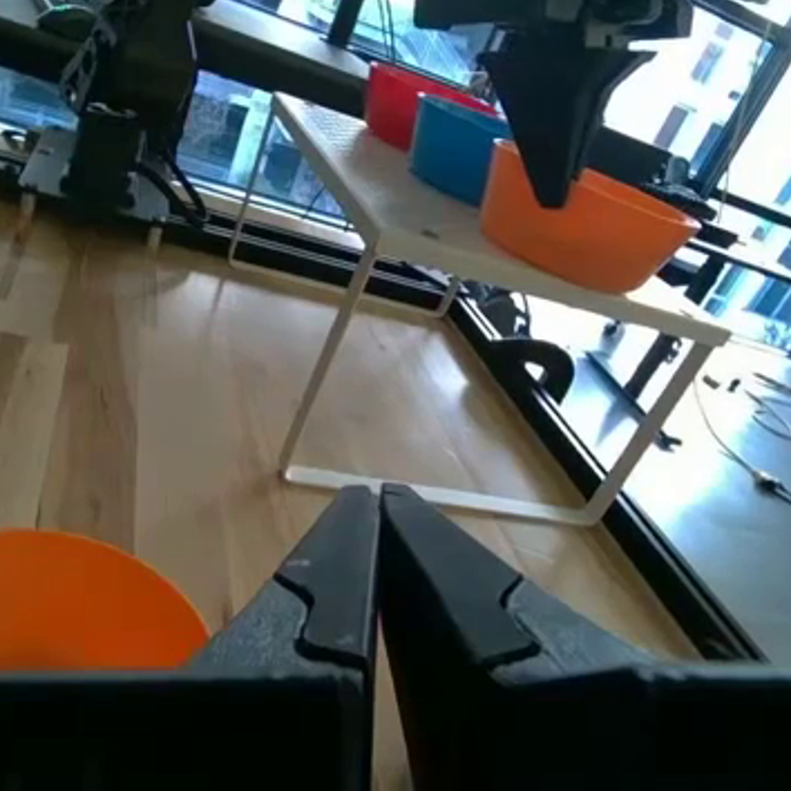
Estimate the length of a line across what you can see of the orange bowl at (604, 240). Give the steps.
Real size: about 10.2 cm
Edges: (486, 188), (667, 260)
Apparent size = sqrt((667 - 486)^2 + (260 - 188)^2) = 195 px
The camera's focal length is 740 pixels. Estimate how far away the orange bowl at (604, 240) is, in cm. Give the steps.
Depth = focal length * real size / apparent size = 740 * 10.2 / 195 = 38.7 cm
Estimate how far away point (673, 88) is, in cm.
347.9
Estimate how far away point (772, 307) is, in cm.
422.0
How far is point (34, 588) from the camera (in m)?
0.255
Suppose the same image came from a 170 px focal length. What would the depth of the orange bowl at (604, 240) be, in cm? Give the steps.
Depth = focal length * real size / apparent size = 170 * 10.2 / 195 = 8.9 cm
